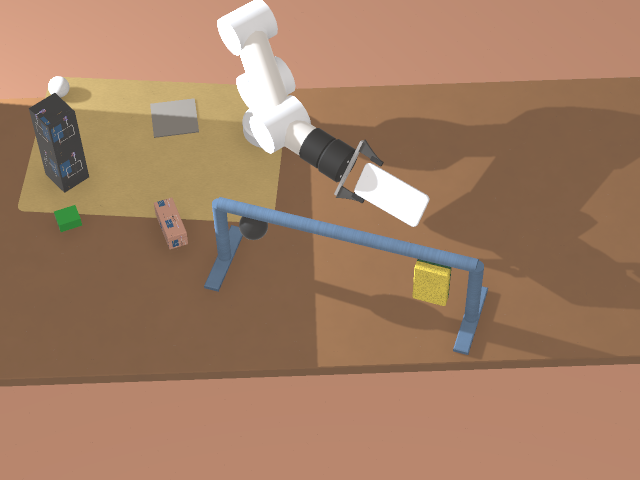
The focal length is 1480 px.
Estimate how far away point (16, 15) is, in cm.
437.3
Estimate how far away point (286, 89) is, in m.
3.075
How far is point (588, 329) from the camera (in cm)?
288.0
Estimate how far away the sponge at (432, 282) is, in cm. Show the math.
True size ≈ 6.8 cm
Opposite edges: (414, 278), (449, 287)
Size in pixels = sqrt((449 - 414)^2 + (287 - 278)^2) = 36 px
Depth = focal length * true size / size in pixels = 1480 * 6.8 / 36 = 279.6 cm
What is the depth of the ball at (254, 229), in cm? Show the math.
True size ≈ 5.2 cm
Opposite edges: (239, 226), (265, 232)
Size in pixels = sqrt((265 - 239)^2 + (232 - 226)^2) = 27 px
Depth = focal length * true size / size in pixels = 1480 * 5.2 / 27 = 285.0 cm
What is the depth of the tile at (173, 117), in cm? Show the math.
True size ≈ 9.5 cm
Opposite edges: (152, 120), (196, 115)
Size in pixels = sqrt((196 - 152)^2 + (120 - 115)^2) = 44 px
Depth = focal length * true size / size in pixels = 1480 * 9.5 / 44 = 319.5 cm
